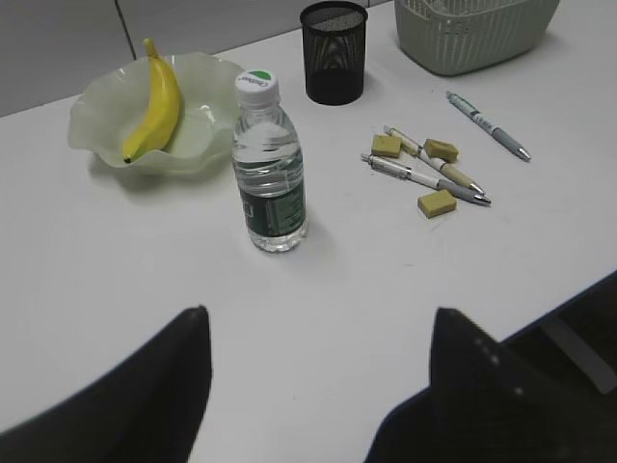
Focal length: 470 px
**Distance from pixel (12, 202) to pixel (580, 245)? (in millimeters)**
578 mm

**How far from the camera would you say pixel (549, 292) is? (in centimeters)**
40.9 cm

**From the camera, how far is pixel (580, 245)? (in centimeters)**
44.1 cm

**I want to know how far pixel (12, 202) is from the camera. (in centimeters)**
51.7 cm

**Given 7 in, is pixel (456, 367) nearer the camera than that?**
Yes

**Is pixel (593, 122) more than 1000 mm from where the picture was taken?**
No

